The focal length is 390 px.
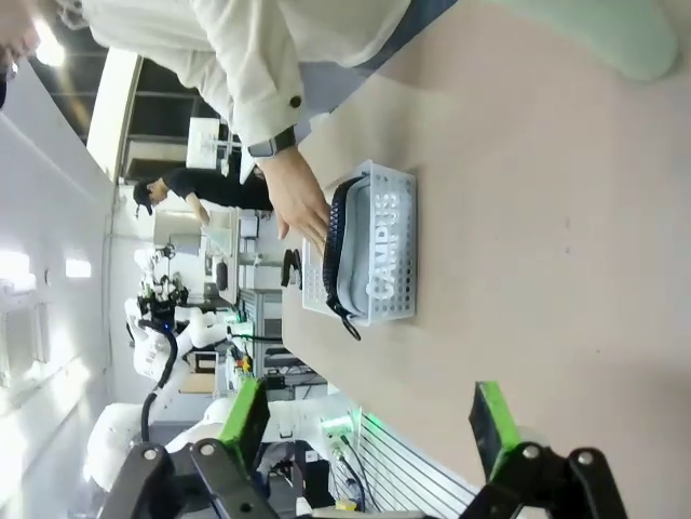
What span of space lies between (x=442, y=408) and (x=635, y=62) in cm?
47.2

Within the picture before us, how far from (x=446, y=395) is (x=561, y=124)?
36.7 cm

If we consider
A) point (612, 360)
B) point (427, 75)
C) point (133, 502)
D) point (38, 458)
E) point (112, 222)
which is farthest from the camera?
point (112, 222)

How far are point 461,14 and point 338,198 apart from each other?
292 millimetres

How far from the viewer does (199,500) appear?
0.092 m

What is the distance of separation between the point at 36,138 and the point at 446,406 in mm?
4376

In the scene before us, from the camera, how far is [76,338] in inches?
159.64

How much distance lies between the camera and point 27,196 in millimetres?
2974

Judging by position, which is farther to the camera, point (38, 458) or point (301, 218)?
point (38, 458)

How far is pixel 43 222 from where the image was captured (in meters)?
3.332

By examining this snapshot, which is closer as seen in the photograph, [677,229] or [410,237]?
[677,229]

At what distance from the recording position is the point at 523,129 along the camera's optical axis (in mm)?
336

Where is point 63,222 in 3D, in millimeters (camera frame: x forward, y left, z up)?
(3790, 3207, 574)

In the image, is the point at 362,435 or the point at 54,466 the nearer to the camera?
the point at 362,435

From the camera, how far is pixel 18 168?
2.759 m

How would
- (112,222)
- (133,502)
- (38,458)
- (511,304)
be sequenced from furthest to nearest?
(112,222), (38,458), (511,304), (133,502)

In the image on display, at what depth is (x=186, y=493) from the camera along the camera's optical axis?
9.3cm

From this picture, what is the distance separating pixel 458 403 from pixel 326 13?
0.614 m

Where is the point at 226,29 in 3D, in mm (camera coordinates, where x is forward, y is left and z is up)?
(426, 144, 309)

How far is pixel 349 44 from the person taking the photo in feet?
1.995

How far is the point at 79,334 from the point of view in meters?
4.141

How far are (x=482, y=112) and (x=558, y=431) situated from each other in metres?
0.340

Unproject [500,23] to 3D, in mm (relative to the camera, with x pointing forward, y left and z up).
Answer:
(336, -172, 263)
